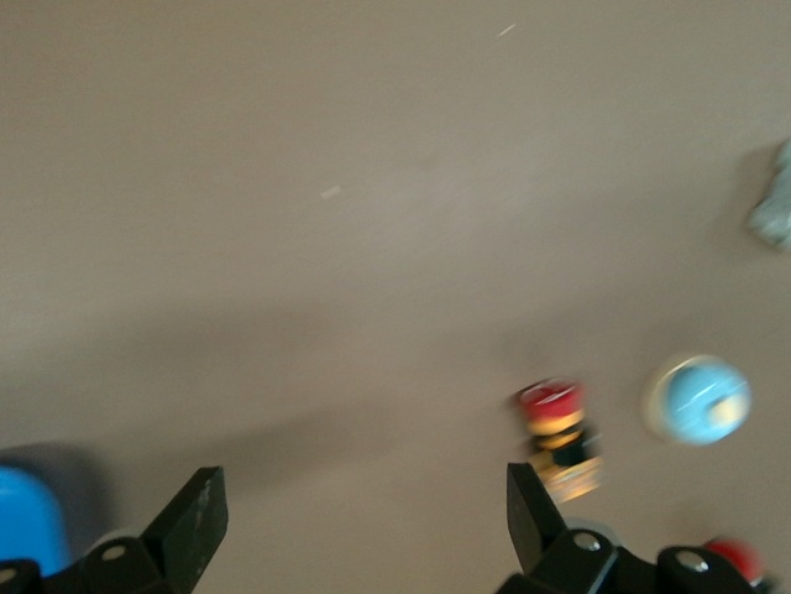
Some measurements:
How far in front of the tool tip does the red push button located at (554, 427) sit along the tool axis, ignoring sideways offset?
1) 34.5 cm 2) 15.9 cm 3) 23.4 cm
2

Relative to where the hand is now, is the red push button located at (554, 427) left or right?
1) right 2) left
1

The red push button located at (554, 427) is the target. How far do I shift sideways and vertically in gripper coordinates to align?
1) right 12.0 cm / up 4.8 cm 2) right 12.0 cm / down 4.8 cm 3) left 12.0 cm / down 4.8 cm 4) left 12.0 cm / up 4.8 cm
2

